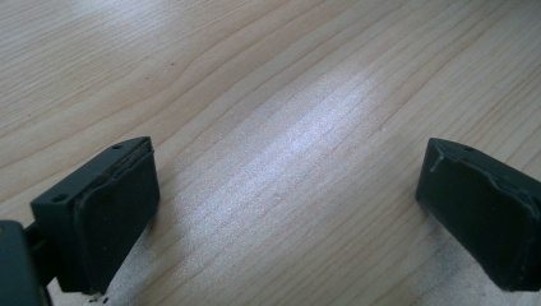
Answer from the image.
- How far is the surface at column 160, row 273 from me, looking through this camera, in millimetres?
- 88 mm
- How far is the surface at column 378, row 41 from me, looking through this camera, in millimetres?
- 128 mm
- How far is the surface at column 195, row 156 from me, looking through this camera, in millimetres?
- 104 mm
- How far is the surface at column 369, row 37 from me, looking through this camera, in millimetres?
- 129 mm
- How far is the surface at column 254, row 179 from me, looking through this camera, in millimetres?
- 101 mm
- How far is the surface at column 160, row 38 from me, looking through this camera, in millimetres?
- 126 mm
